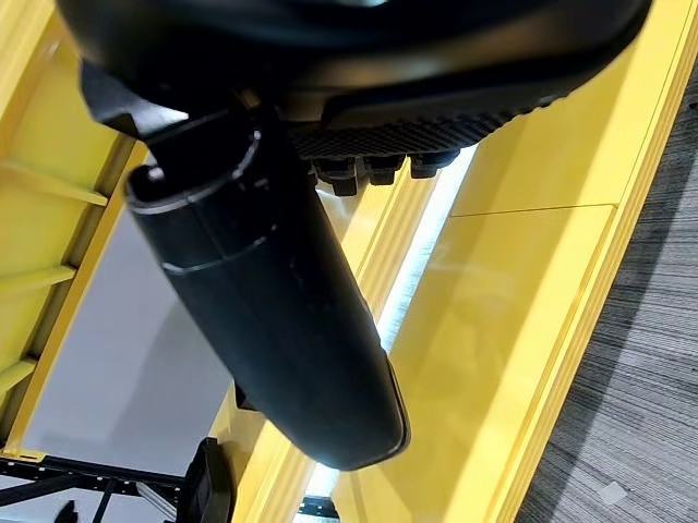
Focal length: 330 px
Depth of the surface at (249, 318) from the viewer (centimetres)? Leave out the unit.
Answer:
7.2
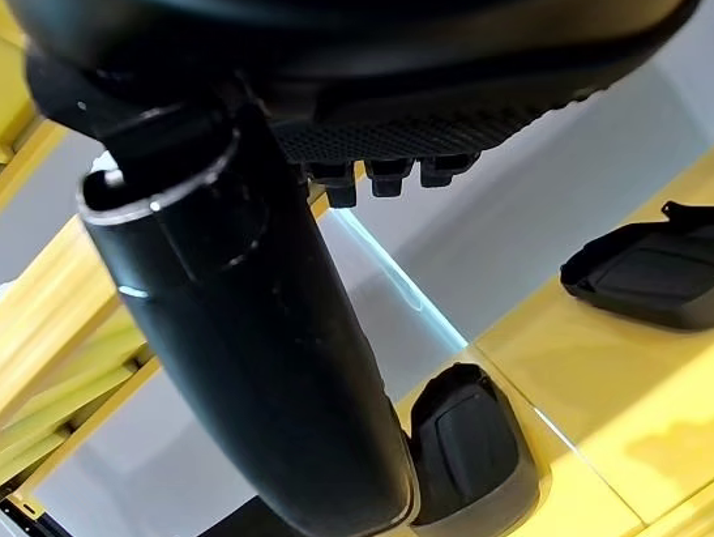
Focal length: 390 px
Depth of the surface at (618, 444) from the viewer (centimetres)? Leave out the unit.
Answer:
32.2
